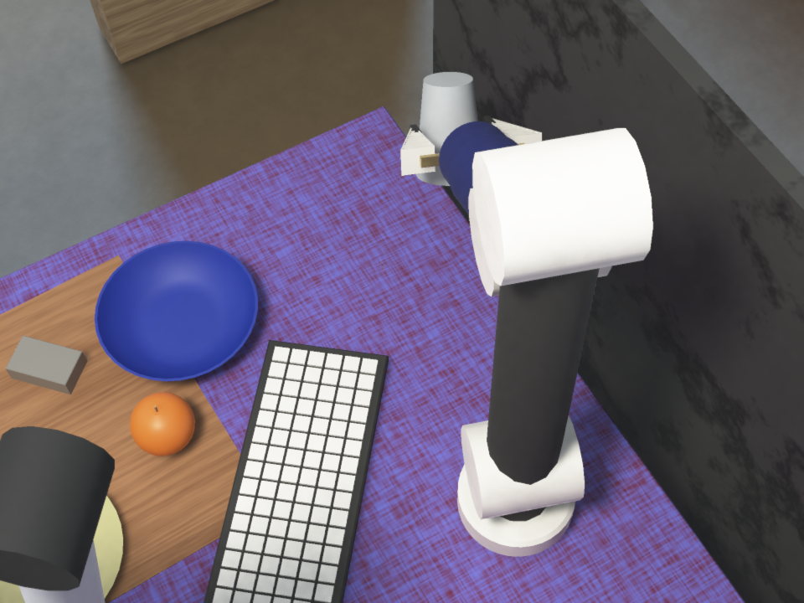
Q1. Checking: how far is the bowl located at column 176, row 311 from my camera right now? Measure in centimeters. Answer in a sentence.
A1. Relative to the camera, the bowl located at column 176, row 311 sits at a depth of 133 centimetres.

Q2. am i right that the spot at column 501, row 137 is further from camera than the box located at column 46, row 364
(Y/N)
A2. N

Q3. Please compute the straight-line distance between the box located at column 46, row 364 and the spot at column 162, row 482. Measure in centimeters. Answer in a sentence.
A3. The real-world distance between the box located at column 46, row 364 and the spot at column 162, row 482 is approximately 18 centimetres.

